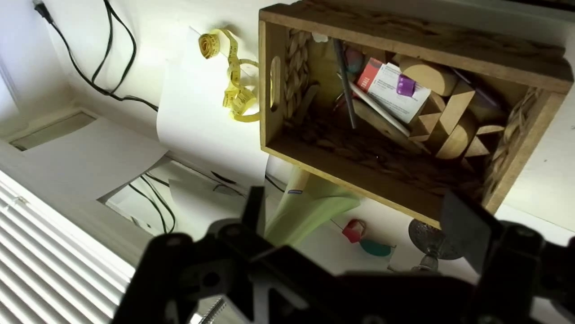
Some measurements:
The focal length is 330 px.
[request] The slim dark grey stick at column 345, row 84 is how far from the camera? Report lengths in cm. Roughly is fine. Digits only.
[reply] 45
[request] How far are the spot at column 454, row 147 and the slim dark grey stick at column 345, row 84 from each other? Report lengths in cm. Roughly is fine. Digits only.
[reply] 16
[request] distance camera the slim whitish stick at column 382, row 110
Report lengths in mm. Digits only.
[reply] 452
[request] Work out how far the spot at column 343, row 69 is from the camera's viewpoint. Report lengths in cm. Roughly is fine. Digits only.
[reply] 44
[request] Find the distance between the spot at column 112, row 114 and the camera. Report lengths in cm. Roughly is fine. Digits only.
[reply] 90
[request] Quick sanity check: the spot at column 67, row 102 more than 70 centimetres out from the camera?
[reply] yes
